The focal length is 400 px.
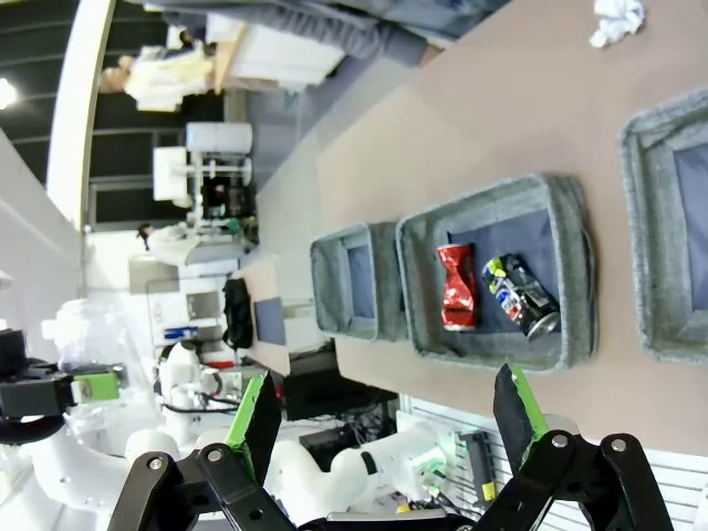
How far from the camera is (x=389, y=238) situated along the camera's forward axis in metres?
0.72

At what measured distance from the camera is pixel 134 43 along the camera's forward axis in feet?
15.63

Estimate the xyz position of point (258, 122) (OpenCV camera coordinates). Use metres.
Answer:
(-1.234, -2.044, 5.058)

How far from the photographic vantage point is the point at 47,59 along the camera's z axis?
4053 mm

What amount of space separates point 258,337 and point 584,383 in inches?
80.48

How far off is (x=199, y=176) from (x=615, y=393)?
5.56 metres

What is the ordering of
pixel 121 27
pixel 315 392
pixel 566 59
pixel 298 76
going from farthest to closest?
1. pixel 121 27
2. pixel 298 76
3. pixel 315 392
4. pixel 566 59

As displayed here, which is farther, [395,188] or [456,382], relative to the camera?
[395,188]

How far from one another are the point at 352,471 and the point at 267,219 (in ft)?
13.93

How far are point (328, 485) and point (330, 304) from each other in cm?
41.2

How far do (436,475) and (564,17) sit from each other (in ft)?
3.06

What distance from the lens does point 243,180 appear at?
546.4cm

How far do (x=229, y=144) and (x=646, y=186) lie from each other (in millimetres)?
5478

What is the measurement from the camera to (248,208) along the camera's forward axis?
5.47 m

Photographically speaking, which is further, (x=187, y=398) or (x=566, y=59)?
(x=187, y=398)

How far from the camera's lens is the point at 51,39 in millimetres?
4025

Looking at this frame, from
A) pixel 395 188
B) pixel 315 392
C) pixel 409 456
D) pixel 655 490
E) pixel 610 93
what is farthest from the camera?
pixel 315 392

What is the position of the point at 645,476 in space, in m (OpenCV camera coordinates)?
(0.073, 0.050, 0.073)

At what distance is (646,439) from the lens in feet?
1.13

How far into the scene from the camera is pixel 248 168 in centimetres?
547.0

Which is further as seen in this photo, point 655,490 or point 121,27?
point 121,27

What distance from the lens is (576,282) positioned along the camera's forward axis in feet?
1.28

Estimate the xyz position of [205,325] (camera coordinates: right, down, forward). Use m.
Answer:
(-2.319, 0.793, 6.159)
